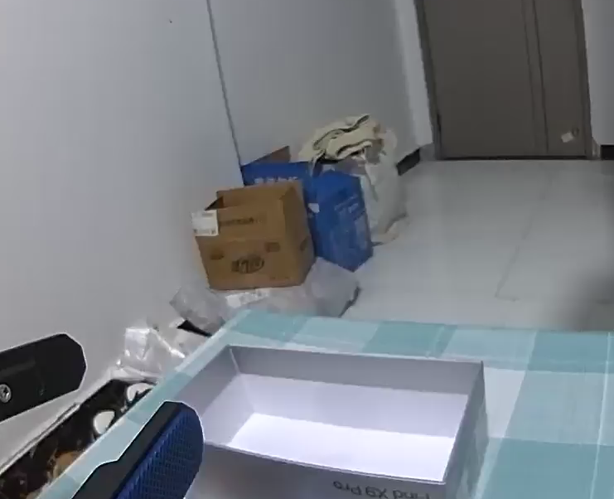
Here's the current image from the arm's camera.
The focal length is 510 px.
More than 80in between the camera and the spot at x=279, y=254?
no
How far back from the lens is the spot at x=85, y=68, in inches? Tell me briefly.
The spot at x=85, y=68 is at a depth of 41.1in.
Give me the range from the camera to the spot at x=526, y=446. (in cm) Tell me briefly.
In camera coordinates, the spot at x=526, y=446 has a depth of 27.2cm.
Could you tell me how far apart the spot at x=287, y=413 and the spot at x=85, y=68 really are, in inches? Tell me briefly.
The distance from the spot at x=287, y=413 to the spot at x=85, y=68 is 39.4in.
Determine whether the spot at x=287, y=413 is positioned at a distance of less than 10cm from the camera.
no
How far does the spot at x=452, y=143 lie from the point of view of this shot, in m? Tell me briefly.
The spot at x=452, y=143 lies at roughly 2.557m from the camera.
